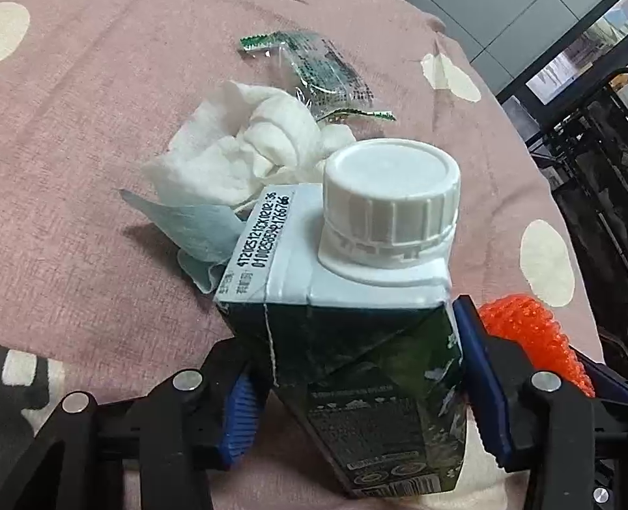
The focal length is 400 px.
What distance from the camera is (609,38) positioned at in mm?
2664

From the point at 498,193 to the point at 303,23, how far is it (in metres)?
0.18

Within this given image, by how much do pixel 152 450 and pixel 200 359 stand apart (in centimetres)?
6.5

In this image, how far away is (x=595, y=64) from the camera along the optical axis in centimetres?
288.2

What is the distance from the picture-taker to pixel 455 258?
0.23 m

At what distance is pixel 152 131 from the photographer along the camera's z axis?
0.499 ft

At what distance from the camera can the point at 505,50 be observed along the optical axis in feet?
3.33

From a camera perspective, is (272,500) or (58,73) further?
(58,73)

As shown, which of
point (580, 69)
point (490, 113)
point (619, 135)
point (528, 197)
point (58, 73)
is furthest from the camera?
point (580, 69)

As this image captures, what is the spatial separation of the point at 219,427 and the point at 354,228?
50 millimetres

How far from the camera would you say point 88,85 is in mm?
145

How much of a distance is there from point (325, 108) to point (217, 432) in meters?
0.16

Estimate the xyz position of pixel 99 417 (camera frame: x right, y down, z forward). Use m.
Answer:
(-0.050, 0.038, 0.077)

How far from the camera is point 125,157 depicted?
0.14 meters

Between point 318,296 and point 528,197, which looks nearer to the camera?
point 318,296

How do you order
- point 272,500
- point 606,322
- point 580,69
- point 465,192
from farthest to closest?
point 580,69, point 606,322, point 465,192, point 272,500

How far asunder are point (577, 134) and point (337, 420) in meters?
0.78

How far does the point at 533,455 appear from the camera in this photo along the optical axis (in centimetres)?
6.3

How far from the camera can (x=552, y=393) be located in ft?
0.23

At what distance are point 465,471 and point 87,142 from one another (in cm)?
21.4

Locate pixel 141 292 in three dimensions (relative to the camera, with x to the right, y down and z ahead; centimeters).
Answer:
(-5.7, 1.3, 12.4)

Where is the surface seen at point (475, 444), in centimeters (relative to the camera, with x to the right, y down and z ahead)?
(7.2, 9.3, 16.4)

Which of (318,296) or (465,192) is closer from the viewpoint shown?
(318,296)
